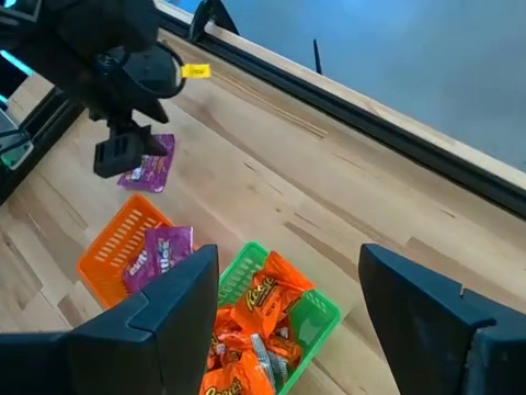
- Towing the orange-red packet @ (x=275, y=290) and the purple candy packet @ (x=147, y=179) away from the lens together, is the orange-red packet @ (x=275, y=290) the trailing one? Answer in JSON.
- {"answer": "yes"}
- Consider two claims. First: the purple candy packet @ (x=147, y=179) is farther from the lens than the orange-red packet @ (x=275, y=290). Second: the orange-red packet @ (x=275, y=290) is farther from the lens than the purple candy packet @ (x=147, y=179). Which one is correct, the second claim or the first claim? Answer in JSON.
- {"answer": "the first claim"}
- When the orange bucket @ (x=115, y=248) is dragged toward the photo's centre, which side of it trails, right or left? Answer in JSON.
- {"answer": "left"}
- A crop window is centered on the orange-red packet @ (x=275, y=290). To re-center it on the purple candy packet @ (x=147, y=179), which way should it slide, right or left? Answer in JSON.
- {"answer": "left"}
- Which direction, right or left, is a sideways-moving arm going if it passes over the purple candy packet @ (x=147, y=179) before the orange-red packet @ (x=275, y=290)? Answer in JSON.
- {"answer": "right"}
